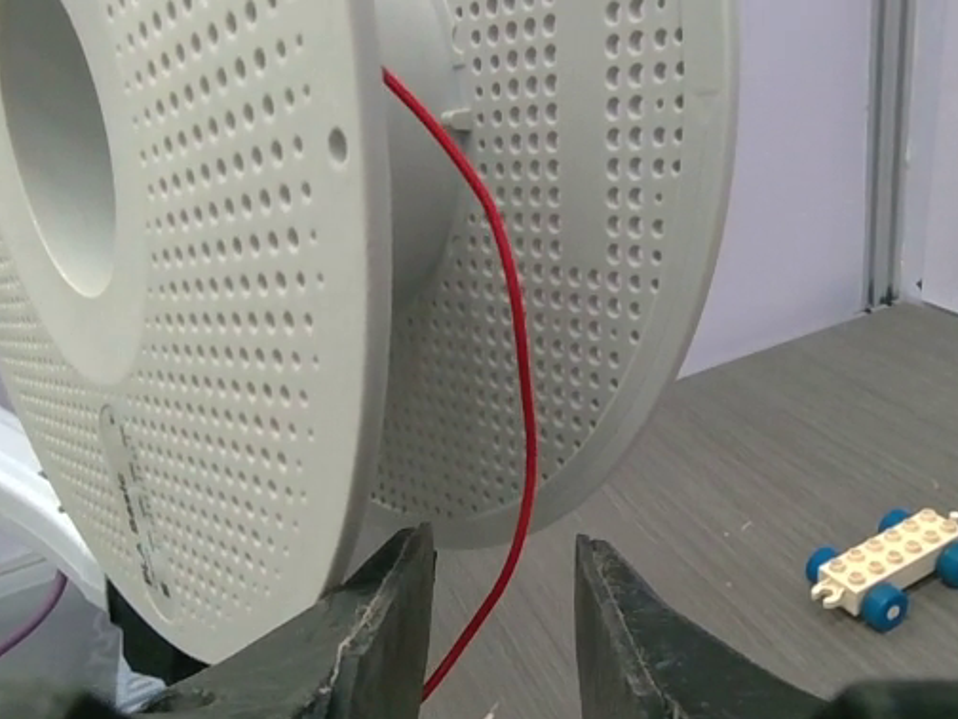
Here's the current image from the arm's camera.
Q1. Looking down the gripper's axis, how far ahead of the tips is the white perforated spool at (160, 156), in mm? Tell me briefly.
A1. 24 millimetres ahead.

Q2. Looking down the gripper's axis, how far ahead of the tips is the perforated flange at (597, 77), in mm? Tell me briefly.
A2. 50 millimetres ahead.

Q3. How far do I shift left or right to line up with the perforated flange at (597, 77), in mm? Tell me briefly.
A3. Looks like 16 millimetres to the right.

